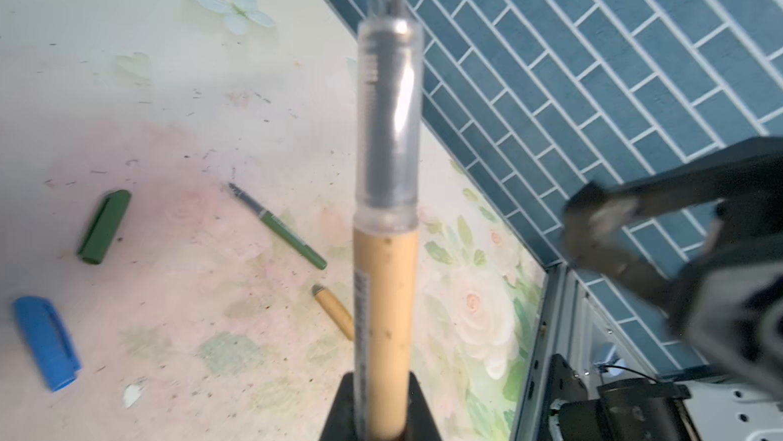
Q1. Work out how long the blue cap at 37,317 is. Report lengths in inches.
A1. 2.4

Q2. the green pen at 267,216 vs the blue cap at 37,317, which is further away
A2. green pen

